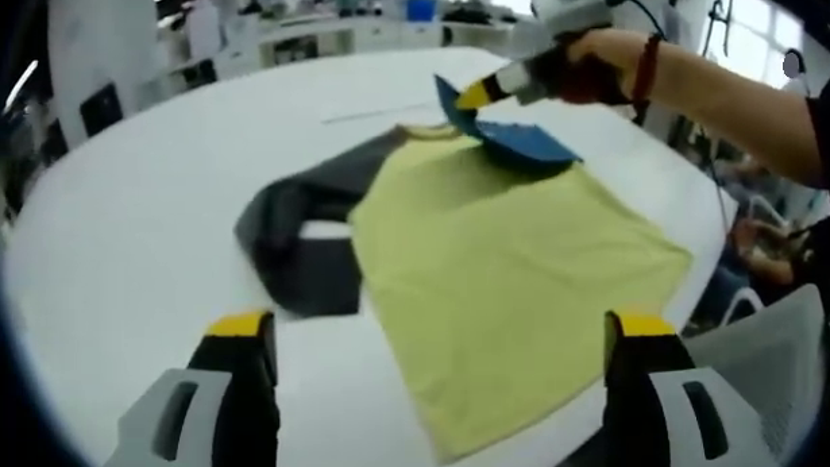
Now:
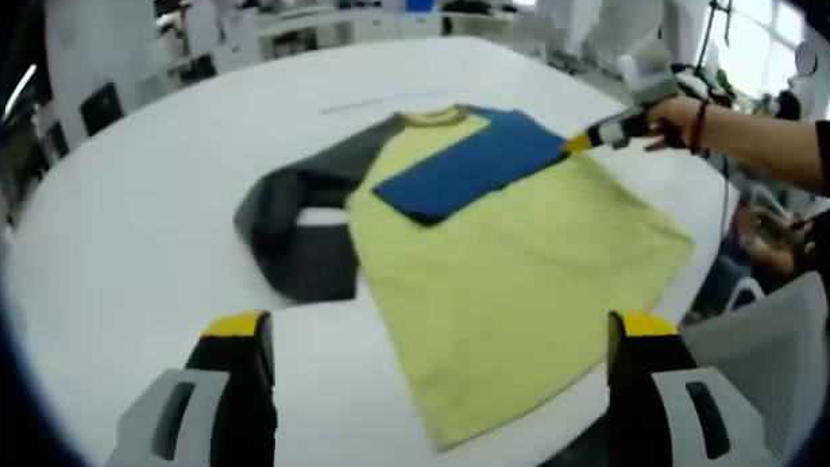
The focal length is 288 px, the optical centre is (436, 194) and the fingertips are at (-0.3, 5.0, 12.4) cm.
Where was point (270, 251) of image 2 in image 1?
[273, 264]
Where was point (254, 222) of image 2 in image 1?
[256, 234]
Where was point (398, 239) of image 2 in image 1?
[401, 252]
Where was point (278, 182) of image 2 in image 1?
[280, 194]
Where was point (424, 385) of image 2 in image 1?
[426, 396]
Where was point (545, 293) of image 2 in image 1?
[546, 307]
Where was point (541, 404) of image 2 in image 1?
[544, 417]
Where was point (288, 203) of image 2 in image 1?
[290, 215]
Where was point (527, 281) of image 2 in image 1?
[526, 294]
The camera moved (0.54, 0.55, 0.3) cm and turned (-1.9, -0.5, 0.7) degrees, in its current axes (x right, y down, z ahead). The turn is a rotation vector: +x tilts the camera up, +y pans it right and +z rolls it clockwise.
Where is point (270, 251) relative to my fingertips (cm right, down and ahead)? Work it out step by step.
In image 1: (273, 264)
Lens distortion: too large to triangulate
Estimated depth ≈ 23.2 cm
Right of the camera ≈ -15.5 cm
Down from the camera ≈ 5.3 cm
Offset = (right, down, depth) - fingertips = (-15.5, 5.3, 23.2) - (-0.3, 5.0, 12.4) = (-15.2, 0.3, 10.8) cm
Between the fingers? no
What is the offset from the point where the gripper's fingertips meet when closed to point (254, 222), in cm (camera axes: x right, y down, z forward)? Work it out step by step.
In image 1: (256, 234)
Lens distortion: too large to triangulate
Estimated depth ≈ 23.8 cm
Right of the camera ≈ -17.7 cm
Down from the camera ≈ 2.7 cm
Offset = (right, down, depth) - fingertips = (-17.7, 2.7, 23.8) - (-0.3, 5.0, 12.4) = (-17.4, -2.3, 11.4) cm
Between the fingers? no
